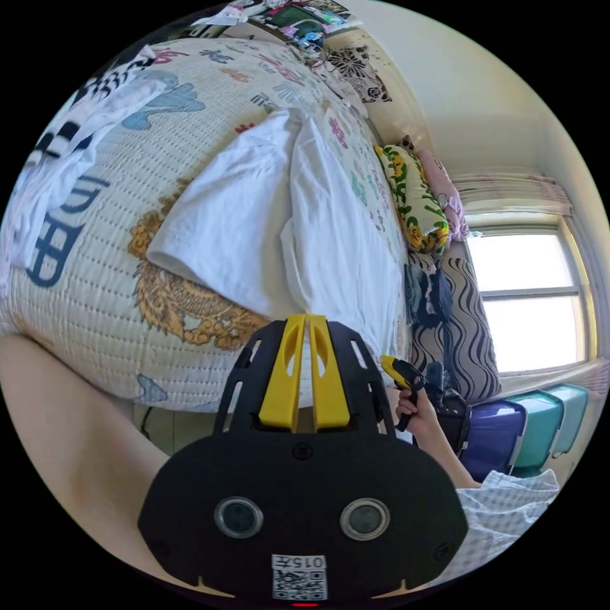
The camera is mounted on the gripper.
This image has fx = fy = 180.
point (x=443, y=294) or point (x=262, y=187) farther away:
Point (x=443, y=294).
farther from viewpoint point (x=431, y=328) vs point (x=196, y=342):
Point (x=431, y=328).
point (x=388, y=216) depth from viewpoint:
92.0 centimeters.
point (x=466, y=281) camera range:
125.8 centimeters.
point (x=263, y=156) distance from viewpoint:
20.0 centimeters.
